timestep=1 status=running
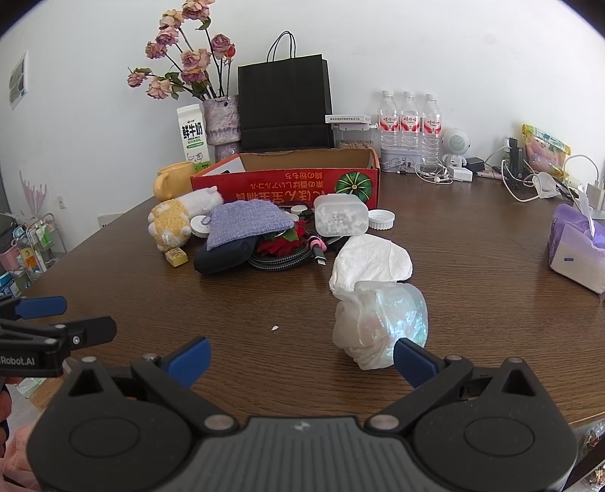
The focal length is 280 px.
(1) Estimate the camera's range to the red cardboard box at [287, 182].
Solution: approx. 430 mm
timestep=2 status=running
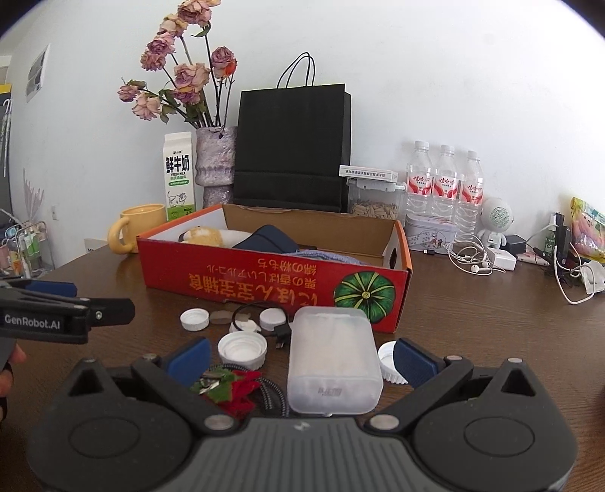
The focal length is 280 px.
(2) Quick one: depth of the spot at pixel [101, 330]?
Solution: approx. 243 mm
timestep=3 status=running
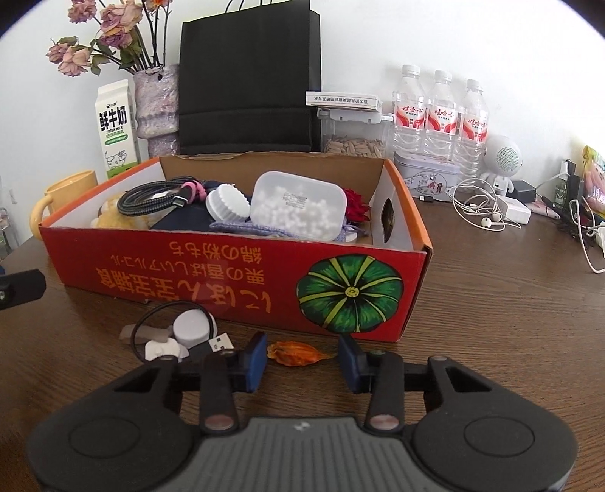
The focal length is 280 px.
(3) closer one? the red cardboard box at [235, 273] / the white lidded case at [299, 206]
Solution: the red cardboard box
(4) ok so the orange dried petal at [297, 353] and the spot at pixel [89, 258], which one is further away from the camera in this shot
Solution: the spot at pixel [89, 258]
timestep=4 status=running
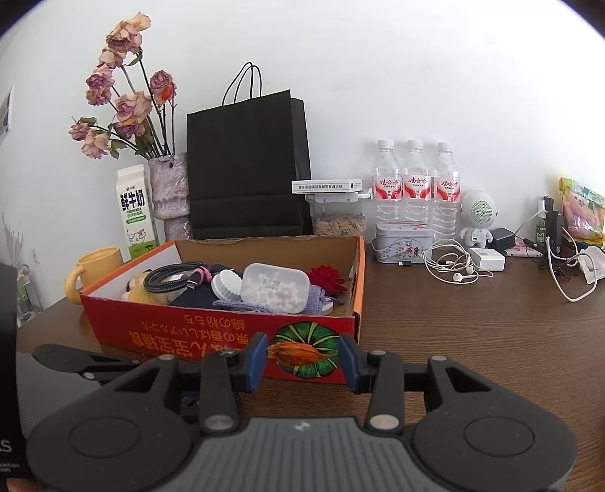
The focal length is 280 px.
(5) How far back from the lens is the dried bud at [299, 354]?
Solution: approx. 143 mm
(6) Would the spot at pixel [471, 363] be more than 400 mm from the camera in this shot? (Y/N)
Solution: N
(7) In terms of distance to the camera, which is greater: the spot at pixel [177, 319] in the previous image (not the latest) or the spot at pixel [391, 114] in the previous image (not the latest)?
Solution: the spot at pixel [391, 114] in the previous image (not the latest)
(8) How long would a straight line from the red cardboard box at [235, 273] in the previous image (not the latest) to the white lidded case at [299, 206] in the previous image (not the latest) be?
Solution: approx. 62 mm
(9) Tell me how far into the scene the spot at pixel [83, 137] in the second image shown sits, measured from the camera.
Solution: approx. 857 mm
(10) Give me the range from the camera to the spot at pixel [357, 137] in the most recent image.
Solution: approx. 542 mm
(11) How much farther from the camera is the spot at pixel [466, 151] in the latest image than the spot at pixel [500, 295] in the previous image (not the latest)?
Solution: 278 mm
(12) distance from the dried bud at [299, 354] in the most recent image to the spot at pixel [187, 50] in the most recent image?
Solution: approx. 805 mm
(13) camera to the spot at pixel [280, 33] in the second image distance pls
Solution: approx. 538 mm
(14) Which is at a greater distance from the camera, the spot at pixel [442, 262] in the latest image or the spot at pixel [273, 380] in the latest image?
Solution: the spot at pixel [442, 262] in the latest image
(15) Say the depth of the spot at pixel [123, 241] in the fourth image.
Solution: approx. 800 mm
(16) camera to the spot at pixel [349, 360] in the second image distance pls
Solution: approx. 174 mm
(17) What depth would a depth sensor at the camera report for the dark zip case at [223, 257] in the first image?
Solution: approx. 283 mm
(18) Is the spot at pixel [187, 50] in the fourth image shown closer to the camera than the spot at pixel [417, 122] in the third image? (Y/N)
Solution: N
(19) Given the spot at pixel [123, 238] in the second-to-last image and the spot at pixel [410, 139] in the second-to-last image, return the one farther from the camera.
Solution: the spot at pixel [410, 139] in the second-to-last image
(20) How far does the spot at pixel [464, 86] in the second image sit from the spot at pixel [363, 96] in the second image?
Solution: approx. 256 mm
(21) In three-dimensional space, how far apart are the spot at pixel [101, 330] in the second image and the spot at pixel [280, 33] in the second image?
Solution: approx. 769 mm
